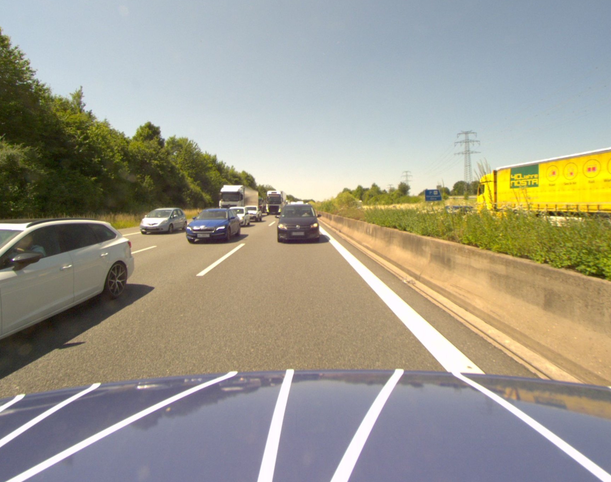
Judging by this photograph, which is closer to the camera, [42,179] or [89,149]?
[42,179]

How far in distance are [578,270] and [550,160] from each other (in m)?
18.9

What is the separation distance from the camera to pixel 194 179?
5350cm

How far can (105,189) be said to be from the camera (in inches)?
1067

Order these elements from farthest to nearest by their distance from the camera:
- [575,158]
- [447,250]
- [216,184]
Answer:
[216,184] → [575,158] → [447,250]

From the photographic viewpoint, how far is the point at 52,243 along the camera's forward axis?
14.0 feet

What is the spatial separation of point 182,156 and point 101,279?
60837 mm

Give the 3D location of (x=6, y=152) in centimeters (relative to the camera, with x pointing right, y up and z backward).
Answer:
(-1709, 503, -1723)

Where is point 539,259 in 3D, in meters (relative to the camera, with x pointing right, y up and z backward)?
(2.62, -0.19, -3.81)

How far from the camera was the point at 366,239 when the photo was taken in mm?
12164

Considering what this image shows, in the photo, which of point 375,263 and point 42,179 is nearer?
point 375,263

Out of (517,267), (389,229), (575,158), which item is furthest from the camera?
(575,158)

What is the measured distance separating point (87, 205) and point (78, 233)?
23.1 m

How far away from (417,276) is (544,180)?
16581 millimetres

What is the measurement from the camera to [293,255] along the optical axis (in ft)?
35.6

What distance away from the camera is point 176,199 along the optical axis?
4782 centimetres

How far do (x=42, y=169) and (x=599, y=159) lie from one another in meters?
30.7

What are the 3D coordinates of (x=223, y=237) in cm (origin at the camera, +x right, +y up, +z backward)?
(-348, 15, -1340)

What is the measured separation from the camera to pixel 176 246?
44.0 feet

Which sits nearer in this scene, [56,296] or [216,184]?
[56,296]

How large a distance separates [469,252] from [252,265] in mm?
5582

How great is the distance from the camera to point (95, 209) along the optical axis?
27610 millimetres

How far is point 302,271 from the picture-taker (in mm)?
8250
